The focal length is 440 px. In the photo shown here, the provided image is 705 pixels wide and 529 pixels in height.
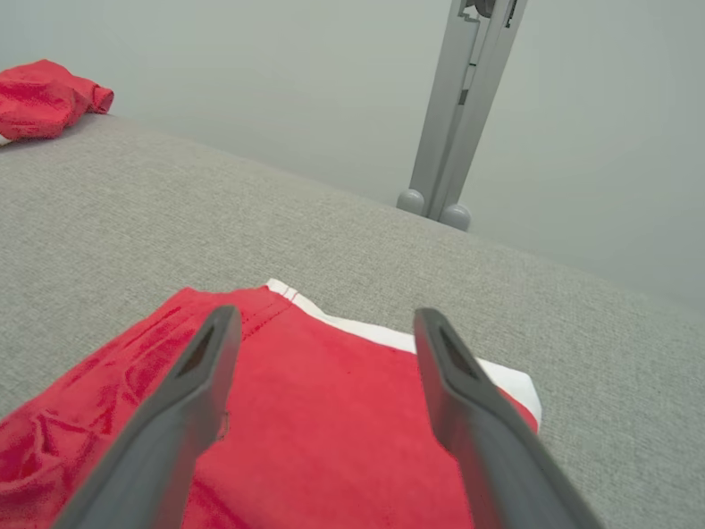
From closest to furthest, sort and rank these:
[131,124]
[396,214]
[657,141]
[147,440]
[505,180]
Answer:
[147,440]
[396,214]
[131,124]
[657,141]
[505,180]

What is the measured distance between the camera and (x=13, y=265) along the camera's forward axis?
249 millimetres

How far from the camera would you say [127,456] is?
63 mm

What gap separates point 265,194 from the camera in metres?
0.359

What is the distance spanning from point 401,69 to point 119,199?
1.347ft

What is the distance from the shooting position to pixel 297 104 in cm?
66.8

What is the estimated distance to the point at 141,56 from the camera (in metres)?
0.732

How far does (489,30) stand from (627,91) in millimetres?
164

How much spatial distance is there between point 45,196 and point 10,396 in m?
0.182

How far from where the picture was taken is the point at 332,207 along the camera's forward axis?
362mm

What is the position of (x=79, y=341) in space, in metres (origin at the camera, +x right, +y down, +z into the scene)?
(-0.140, 0.040, 0.213)

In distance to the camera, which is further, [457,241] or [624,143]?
[624,143]

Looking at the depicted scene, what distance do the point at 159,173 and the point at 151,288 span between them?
15.0cm

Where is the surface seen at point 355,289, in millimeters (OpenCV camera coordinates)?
(2, 16, 274)

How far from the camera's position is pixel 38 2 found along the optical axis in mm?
755

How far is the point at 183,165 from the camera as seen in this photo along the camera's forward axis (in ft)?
1.254

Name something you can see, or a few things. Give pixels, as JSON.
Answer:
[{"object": "garment", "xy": [311, 473]}]
